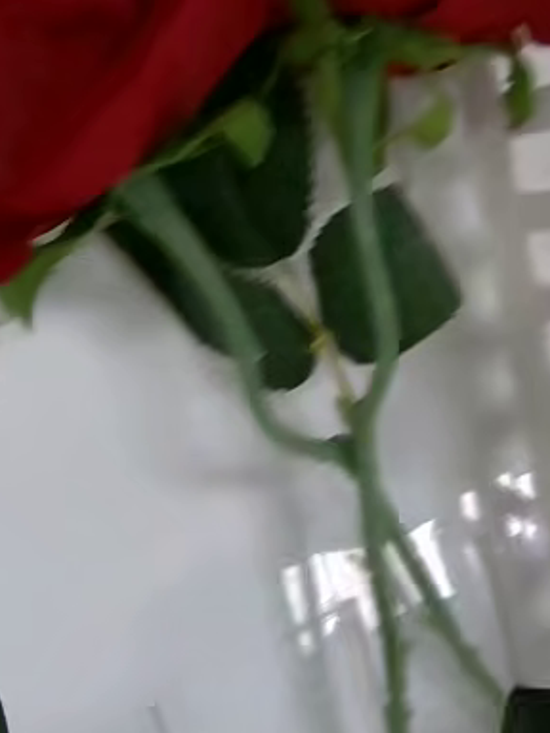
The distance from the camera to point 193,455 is 187 mm.
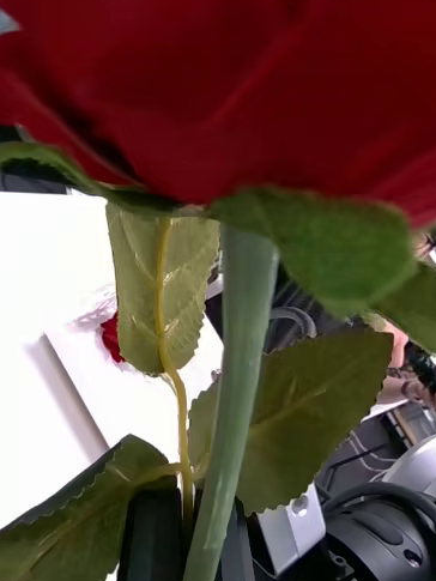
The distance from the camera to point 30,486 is 496 mm.
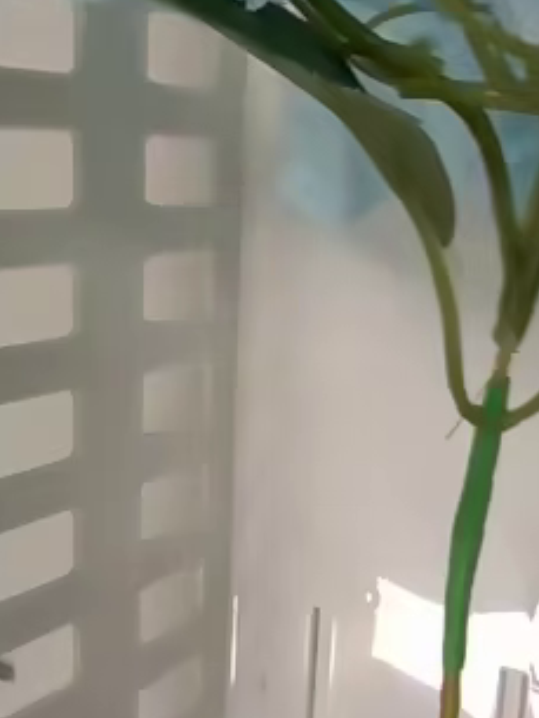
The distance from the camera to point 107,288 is 193 mm.
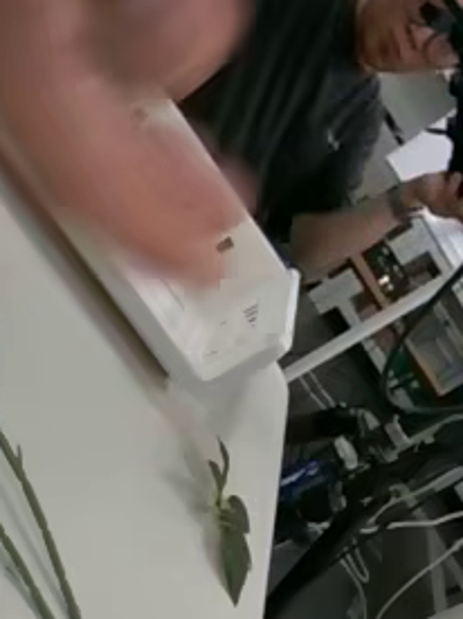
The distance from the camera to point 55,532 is 544 mm.
